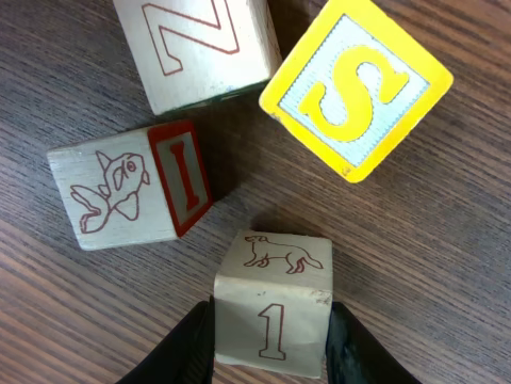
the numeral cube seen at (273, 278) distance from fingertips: 13 mm
